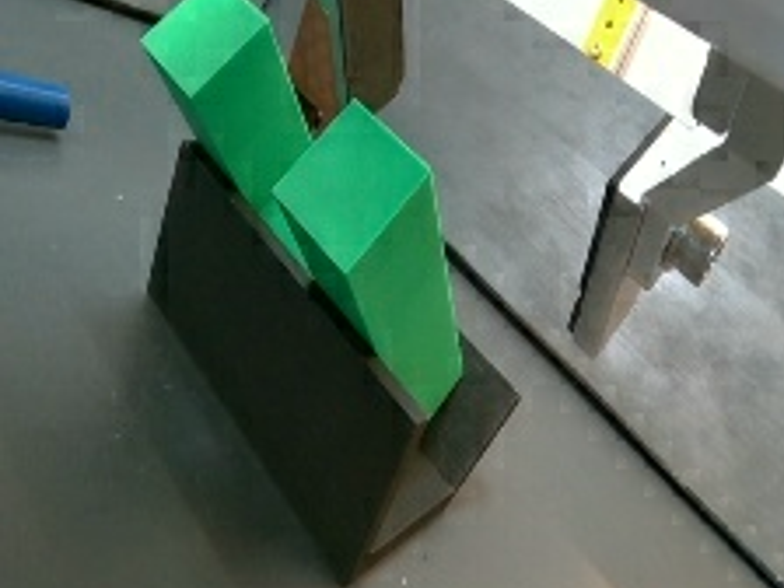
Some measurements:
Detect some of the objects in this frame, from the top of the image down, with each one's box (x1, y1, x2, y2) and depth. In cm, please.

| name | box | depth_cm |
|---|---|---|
| blue cylinder | [0, 70, 70, 130] | 23.3 |
| green rectangular block | [273, 102, 462, 416] | 13.5 |
| black block holder | [147, 144, 518, 584] | 15.9 |

